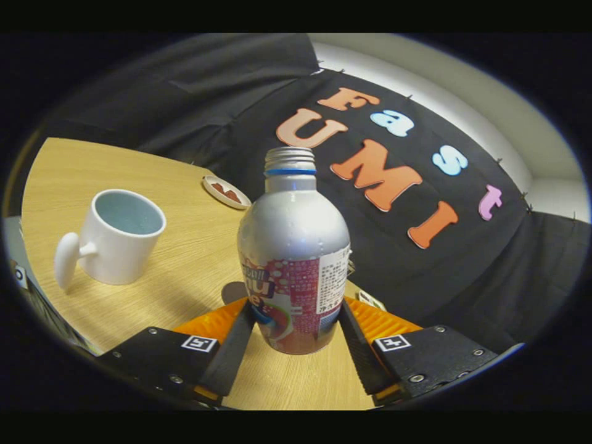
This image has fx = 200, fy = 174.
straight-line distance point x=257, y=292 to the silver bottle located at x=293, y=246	4.2 cm
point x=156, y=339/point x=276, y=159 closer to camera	point x=156, y=339
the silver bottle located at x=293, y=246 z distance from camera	9.4 cm
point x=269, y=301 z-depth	10.6 cm
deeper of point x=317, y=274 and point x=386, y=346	point x=317, y=274
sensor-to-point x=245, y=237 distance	10.4 cm
